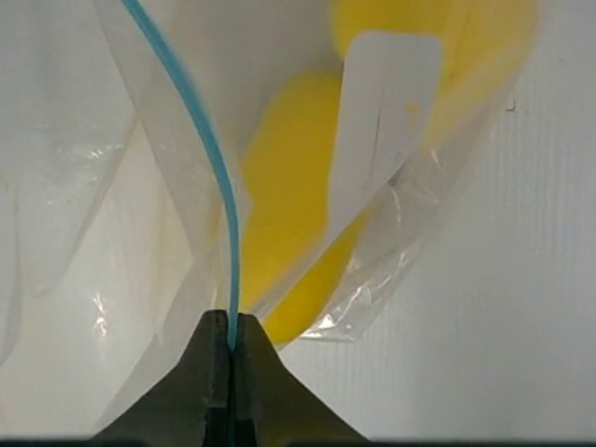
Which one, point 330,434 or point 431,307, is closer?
point 330,434

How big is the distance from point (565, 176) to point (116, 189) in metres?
0.219

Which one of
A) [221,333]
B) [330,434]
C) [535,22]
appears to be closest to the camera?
[330,434]

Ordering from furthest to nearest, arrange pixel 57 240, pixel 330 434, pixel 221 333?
1. pixel 57 240
2. pixel 221 333
3. pixel 330 434

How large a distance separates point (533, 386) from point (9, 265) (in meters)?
0.288

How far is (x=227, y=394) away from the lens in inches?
3.79

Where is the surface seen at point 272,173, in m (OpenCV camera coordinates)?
(-0.012, -0.023, 0.301)

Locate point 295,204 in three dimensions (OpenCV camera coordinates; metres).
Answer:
(-0.002, -0.008, 0.290)

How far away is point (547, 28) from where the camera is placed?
0.988 ft

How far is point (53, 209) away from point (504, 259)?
23.1cm

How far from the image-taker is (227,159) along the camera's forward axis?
0.314 meters

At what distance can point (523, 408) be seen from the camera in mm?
353

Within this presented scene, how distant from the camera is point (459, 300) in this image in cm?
33.8

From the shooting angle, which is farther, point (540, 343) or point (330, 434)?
point (540, 343)

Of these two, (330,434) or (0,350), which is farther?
(0,350)

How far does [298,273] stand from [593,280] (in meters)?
0.155

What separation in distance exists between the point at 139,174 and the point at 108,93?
42 mm

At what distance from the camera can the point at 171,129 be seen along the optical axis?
1.036ft

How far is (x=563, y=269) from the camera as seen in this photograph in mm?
331

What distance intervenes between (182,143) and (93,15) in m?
0.074

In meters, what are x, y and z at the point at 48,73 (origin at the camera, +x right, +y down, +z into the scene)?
(-0.123, -0.074, 0.311)

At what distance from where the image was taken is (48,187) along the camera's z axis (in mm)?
326

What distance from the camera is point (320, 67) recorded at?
308 mm
